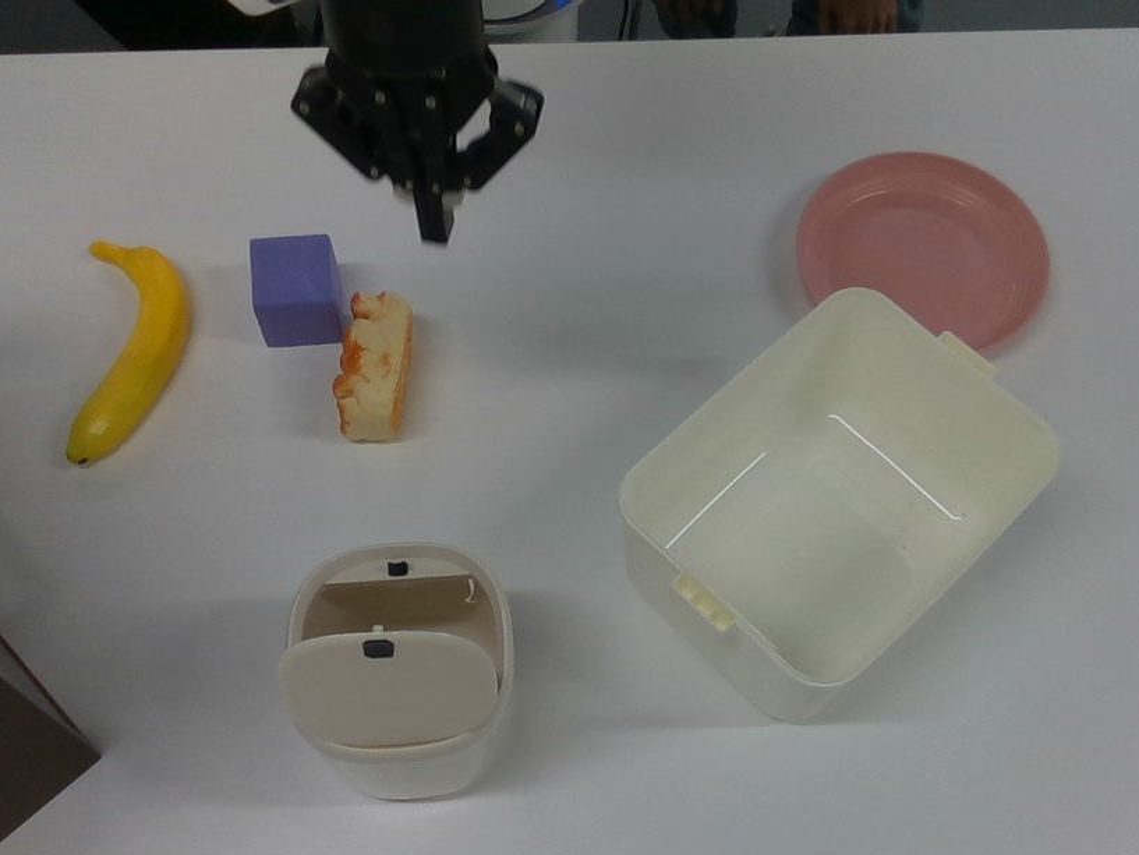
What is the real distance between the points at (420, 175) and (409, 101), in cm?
5.2
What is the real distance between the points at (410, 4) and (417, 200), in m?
0.139
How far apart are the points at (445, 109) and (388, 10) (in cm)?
7.4
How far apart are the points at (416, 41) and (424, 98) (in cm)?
4.5
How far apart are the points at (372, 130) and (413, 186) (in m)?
0.036
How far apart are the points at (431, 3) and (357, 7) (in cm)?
3.2
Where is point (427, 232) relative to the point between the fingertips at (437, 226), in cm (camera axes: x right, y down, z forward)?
-0.4, 0.5, -1.0
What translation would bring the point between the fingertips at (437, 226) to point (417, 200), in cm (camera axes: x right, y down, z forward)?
-0.7, -0.8, -3.0
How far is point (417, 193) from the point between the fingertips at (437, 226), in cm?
3.6
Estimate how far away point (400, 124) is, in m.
0.628
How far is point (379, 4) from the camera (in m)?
0.543
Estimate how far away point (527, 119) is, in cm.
61.4
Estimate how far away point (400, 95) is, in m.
0.614
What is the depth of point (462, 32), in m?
0.571
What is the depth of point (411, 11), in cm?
54.8
